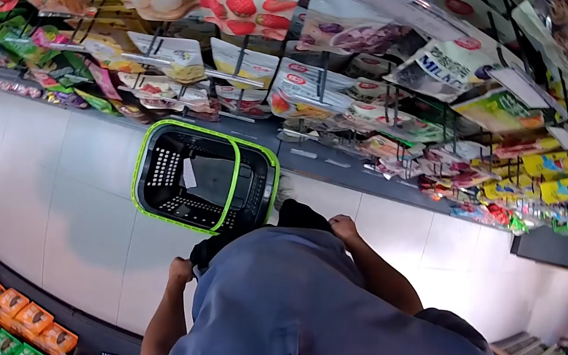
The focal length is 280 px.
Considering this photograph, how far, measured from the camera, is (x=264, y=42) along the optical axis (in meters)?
0.568

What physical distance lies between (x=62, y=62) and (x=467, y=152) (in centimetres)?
133.4

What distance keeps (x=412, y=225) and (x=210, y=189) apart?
1.262 m

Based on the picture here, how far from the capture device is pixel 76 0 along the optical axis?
286mm

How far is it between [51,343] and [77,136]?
1.265 m

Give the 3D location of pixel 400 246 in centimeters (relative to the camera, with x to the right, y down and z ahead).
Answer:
(77.7, 45.7, 167.4)

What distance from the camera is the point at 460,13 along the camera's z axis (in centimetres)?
27.7

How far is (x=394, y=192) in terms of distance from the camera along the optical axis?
1451 millimetres

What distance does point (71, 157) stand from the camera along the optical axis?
4.211 ft

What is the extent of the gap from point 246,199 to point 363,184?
1.926 feet

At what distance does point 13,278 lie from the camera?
38.78 inches

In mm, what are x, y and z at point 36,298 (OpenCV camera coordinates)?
(-1474, 820, 1078)

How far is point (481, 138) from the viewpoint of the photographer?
2.041ft

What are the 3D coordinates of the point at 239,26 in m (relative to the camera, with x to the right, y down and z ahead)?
(-0.059, -0.218, 0.355)

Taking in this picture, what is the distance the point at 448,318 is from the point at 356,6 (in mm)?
397

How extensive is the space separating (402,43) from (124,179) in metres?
1.567

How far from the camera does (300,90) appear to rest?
55.3 centimetres

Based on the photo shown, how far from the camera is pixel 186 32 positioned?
0.578m
